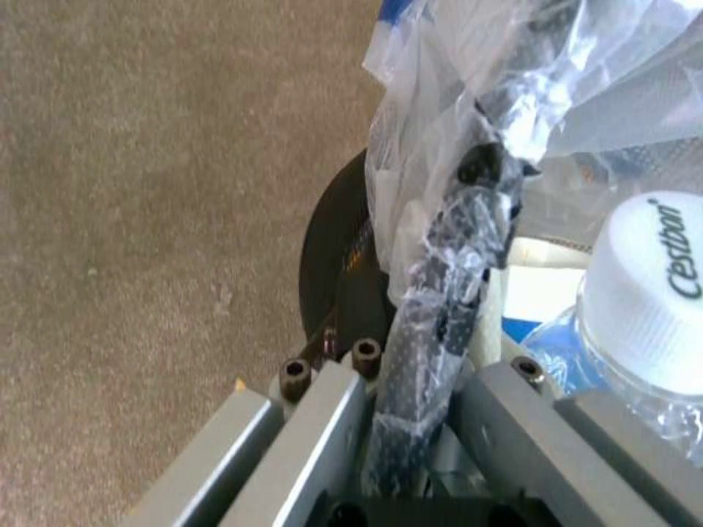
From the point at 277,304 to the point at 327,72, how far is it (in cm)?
21.8

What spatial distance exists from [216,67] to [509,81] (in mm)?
360

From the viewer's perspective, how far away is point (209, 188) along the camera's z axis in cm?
34.2

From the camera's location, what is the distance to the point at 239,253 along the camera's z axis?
34.0 centimetres

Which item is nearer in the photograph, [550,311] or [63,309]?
[550,311]

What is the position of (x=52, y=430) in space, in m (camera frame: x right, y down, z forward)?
(-0.223, 0.091, 0.265)

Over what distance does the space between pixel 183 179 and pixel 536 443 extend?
13.36 inches

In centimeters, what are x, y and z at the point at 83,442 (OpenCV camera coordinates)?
(-20.4, 10.0, 27.0)

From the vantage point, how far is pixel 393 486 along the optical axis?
8.6cm

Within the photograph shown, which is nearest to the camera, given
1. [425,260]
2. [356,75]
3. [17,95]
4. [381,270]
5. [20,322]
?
[425,260]

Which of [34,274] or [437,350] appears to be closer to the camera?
[437,350]

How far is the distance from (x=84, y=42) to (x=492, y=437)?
1.375 ft

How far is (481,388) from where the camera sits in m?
0.085

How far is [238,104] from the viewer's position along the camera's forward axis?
37.0 cm

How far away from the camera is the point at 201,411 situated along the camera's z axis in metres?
0.303

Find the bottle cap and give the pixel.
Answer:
(652, 271)

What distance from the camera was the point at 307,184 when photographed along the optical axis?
380mm

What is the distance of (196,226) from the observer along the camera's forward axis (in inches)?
13.01
